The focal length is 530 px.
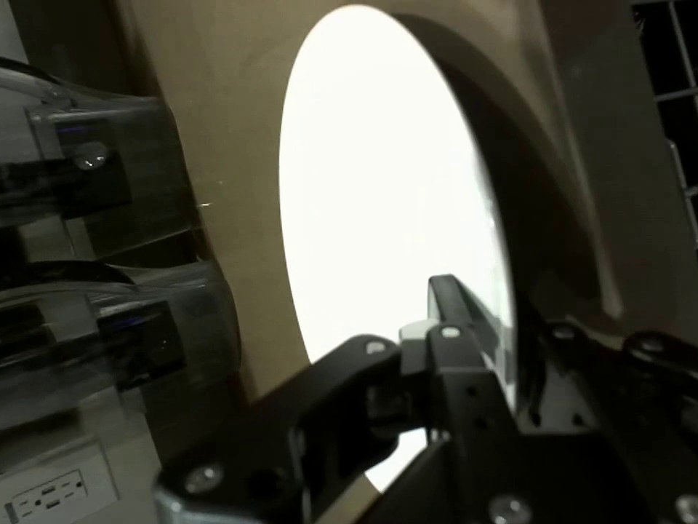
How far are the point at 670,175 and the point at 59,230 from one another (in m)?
0.56

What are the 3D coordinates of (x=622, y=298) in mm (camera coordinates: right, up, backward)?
(76, -10, -144)

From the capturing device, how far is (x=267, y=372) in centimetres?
53.8

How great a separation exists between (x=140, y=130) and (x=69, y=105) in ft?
0.21

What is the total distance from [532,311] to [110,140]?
0.52m

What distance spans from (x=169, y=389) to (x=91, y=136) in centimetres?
27.4

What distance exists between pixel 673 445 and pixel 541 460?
20mm

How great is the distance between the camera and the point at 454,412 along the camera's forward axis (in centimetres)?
9.1

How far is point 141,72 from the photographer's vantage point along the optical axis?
2.085ft

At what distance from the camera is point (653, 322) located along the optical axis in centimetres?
14.8

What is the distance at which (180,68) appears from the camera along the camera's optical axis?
1.650 feet

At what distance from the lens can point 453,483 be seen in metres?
0.08

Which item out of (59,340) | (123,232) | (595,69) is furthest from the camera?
(123,232)

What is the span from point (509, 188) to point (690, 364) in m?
0.07

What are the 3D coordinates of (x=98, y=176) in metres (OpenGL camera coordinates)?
(-0.252, 0.086, -0.557)

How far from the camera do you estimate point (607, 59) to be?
148mm

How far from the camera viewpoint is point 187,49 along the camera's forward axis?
0.47 meters

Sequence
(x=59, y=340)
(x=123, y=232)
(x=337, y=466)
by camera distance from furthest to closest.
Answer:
(x=123, y=232), (x=59, y=340), (x=337, y=466)

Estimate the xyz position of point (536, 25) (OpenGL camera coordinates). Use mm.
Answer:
(51, 64, -141)

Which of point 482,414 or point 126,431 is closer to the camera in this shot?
point 482,414

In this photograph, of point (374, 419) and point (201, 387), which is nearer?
point (374, 419)

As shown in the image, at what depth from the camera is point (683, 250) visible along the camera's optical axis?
155 mm

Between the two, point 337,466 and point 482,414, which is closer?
point 482,414
